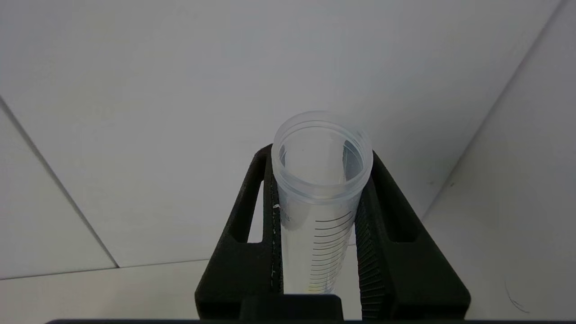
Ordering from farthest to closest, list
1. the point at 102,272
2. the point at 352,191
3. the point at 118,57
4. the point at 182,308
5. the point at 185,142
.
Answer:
the point at 102,272, the point at 182,308, the point at 185,142, the point at 118,57, the point at 352,191

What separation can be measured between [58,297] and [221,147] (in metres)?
0.278

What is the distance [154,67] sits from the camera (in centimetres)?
19.8

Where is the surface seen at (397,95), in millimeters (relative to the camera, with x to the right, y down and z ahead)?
(92, -60, 250)

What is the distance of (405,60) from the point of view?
0.228m

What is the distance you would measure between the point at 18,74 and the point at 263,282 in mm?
213

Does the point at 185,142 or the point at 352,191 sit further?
the point at 185,142

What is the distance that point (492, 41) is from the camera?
23.0 centimetres

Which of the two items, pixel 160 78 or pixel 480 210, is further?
pixel 480 210

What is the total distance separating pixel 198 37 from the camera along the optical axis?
0.621ft

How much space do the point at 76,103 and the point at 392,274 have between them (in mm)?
230

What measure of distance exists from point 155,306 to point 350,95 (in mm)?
313

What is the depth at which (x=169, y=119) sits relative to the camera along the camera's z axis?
227 mm

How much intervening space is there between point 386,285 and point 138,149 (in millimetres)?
222

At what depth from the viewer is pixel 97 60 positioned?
18.9 centimetres

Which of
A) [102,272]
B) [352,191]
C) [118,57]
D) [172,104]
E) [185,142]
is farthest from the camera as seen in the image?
[102,272]

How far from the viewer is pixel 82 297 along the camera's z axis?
33.6cm

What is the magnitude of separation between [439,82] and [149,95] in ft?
0.765

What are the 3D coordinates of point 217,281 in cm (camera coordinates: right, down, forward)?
(-2.4, 3.7, 9.4)

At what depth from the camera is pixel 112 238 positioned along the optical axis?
32.1cm

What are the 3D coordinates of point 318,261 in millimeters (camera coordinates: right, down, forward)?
(16, 54, 165)

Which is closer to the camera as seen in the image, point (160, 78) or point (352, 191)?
point (352, 191)

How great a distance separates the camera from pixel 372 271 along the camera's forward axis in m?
0.110
